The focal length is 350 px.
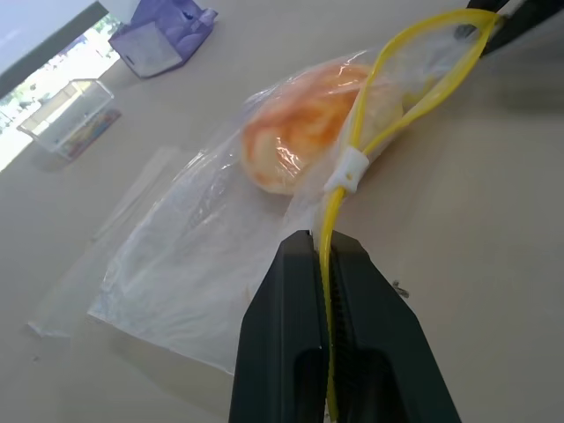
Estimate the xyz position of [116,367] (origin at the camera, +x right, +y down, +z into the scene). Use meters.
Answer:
(-0.086, 0.080, 0.178)

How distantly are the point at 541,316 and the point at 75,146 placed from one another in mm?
448

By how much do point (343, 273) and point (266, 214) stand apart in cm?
12.3

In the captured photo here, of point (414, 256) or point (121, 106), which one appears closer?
point (414, 256)

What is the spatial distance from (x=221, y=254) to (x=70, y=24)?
2.396ft

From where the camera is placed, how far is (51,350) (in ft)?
0.690

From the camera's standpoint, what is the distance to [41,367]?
0.206m

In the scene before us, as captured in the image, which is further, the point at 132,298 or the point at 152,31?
the point at 152,31

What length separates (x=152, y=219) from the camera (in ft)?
0.761

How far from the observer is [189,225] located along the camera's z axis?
0.216m

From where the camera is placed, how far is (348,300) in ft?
0.217

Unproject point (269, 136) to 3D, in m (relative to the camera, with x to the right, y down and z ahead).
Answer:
(-0.007, -0.041, 0.181)

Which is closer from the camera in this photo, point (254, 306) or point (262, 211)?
point (254, 306)

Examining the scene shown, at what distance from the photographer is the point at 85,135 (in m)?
0.401

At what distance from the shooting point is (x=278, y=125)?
0.179 metres

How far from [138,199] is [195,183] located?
0.214ft

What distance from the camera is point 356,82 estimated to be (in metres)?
0.177
